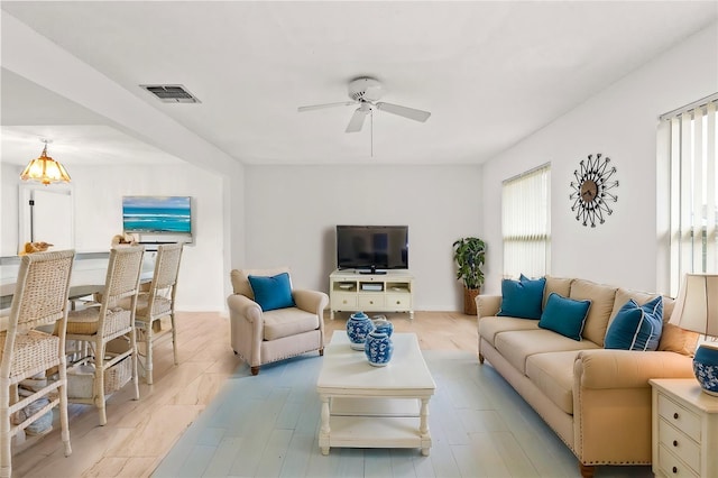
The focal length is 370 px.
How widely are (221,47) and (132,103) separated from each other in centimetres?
122

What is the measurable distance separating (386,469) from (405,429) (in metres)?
0.25

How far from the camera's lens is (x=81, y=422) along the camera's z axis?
2443 mm

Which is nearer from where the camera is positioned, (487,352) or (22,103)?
(22,103)

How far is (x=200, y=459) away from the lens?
2.03 meters

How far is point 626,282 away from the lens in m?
2.77

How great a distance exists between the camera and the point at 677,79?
90.0 inches

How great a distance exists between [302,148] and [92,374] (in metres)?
3.32

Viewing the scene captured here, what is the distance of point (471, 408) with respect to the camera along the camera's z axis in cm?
260

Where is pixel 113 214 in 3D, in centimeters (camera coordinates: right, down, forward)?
(-382, -38, 573)

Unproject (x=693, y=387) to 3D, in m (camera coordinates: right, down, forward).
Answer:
(1.56, 0.69, 1.71)

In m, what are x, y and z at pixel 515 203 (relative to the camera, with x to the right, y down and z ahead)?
(2.05, -0.46, 4.81)

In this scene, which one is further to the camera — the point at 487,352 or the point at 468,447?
the point at 487,352

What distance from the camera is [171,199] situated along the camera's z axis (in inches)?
222

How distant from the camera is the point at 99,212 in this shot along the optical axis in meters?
5.73

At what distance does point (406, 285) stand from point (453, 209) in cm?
147

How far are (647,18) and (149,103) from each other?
3602mm

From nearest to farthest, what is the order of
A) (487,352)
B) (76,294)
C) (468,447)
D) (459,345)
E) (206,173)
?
(468,447), (76,294), (487,352), (459,345), (206,173)

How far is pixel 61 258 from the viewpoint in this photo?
79.3 inches

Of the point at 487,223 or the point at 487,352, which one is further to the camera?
the point at 487,223

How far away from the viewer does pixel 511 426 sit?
237cm

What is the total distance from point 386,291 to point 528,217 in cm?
216

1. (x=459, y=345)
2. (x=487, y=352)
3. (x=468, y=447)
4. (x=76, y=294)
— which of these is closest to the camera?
(x=468, y=447)
